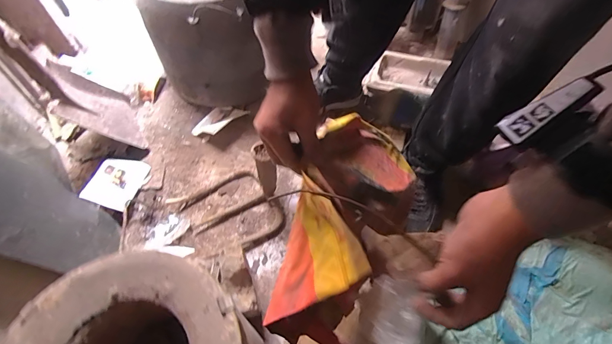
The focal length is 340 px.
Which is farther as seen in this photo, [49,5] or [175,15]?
[49,5]

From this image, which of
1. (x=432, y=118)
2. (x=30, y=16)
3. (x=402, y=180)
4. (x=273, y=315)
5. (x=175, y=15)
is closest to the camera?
(x=273, y=315)

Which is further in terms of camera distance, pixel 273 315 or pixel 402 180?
pixel 402 180

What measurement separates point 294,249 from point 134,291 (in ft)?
0.694

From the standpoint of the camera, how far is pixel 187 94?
3.205ft

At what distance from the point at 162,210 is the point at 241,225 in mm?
204

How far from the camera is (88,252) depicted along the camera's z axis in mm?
643

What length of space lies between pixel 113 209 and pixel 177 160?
0.199m

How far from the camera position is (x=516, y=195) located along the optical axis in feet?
0.909

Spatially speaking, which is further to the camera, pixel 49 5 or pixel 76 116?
pixel 49 5

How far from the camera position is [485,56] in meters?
0.475

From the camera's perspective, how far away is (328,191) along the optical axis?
41.6cm

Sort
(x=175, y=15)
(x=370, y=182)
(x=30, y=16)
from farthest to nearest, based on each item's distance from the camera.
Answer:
(x=30, y=16) > (x=175, y=15) > (x=370, y=182)

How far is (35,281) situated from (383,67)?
0.959m

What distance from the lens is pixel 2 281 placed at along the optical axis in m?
0.471

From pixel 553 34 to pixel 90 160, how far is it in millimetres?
1020

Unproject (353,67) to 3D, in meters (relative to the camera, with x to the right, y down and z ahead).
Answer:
(0.115, -0.253, 0.823)

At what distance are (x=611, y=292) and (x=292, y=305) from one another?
512 mm

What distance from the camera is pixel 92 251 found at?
0.653 m

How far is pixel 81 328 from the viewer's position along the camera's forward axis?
336 mm

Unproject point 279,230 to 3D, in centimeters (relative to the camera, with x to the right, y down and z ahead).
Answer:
(-6.4, 13.8, 79.9)

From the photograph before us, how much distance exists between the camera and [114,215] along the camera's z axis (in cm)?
81.2

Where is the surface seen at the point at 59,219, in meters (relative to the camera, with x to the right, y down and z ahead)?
(-0.448, 0.087, 0.616)
